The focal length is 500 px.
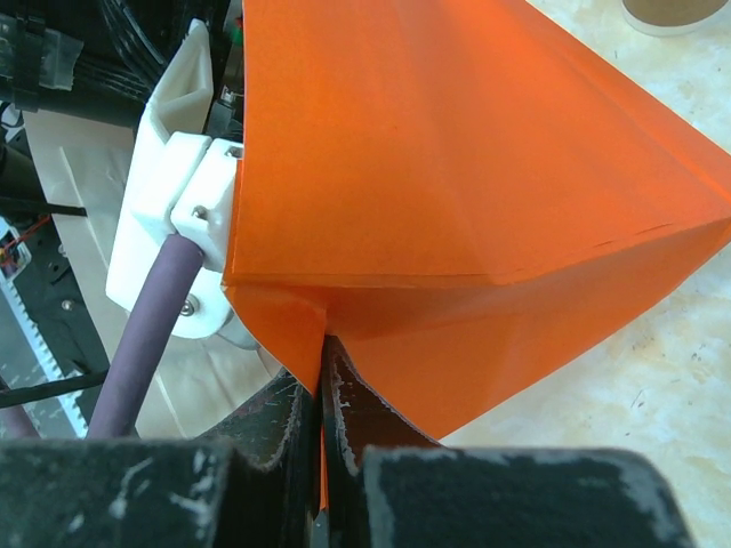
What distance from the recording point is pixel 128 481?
0.102 feet

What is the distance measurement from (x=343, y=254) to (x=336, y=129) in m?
0.03

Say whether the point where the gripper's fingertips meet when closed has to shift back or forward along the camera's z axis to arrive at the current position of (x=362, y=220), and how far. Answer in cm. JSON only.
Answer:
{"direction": "back", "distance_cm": 4.4}

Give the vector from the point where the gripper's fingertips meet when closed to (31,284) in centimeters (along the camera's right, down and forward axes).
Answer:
(-30.4, -1.1, 29.9)

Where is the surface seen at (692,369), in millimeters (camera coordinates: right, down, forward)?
(187, 55, 292)

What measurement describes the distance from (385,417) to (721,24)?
1.321 ft

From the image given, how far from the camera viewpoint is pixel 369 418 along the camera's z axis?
0.282 feet

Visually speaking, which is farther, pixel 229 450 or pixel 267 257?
pixel 267 257

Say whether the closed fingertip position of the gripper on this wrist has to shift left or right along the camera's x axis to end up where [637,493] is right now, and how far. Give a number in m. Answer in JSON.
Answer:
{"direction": "right", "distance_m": 0.032}

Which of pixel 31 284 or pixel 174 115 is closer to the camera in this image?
pixel 174 115

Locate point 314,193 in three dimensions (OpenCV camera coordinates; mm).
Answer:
(-10, -16, 98)

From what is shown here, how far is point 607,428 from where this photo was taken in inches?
11.57

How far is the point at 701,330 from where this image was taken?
29.6 centimetres

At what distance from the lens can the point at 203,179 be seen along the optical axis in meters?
0.09

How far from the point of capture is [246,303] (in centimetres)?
9.2

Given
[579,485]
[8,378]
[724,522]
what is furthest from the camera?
[8,378]

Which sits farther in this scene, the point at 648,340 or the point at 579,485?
the point at 648,340

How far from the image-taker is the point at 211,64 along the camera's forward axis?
12.2 cm

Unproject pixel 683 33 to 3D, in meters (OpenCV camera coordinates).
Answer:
(0.219, -0.166, 0.353)

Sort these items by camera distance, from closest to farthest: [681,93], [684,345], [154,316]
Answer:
1. [154,316]
2. [684,345]
3. [681,93]

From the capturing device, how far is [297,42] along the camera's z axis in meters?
0.10

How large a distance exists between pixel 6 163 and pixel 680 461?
55.3cm

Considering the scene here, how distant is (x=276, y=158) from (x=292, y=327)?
0.112 ft

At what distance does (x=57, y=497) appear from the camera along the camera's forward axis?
0.03 meters

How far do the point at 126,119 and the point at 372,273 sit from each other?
105mm

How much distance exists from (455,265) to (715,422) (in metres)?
0.25

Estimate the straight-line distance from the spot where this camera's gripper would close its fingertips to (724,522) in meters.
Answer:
0.26
